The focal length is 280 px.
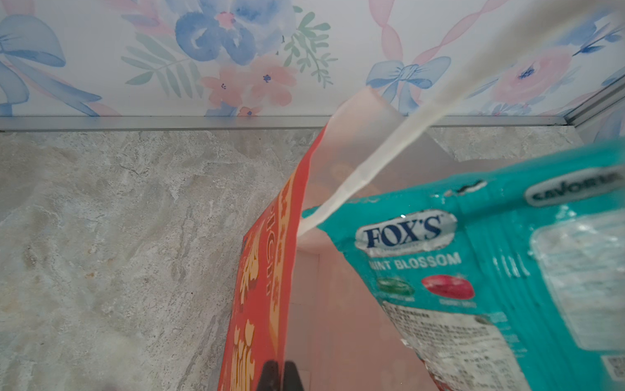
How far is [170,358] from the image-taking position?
292 mm

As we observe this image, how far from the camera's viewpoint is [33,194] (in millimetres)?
320

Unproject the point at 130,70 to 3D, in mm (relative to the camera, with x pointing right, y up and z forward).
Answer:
(-247, 157, 362)

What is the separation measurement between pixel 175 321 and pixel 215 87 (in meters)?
0.315

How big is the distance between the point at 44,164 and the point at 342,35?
43.8 centimetres

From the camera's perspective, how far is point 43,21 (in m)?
0.290

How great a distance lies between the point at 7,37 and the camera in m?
0.292

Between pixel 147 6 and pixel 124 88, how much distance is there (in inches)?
4.87

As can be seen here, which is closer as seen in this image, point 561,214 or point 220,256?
point 561,214

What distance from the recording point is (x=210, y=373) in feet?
0.978

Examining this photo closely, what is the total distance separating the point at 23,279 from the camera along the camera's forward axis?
280 millimetres

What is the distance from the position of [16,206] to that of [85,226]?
3.30 inches

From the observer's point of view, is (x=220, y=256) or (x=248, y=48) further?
(x=248, y=48)

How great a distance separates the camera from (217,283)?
0.342 metres

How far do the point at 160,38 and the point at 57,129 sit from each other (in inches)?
8.27

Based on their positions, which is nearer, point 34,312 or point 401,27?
point 34,312

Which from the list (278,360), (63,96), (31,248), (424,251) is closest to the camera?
(278,360)

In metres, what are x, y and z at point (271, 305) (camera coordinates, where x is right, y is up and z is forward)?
(-0.014, -0.036, 0.093)

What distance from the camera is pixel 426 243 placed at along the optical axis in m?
0.113

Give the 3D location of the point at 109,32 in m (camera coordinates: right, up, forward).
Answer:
(-0.241, 0.180, 0.319)

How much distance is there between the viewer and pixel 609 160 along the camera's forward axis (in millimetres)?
81

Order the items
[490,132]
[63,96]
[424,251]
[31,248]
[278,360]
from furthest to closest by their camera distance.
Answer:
[490,132] → [63,96] → [31,248] → [424,251] → [278,360]

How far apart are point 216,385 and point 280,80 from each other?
40.2 cm
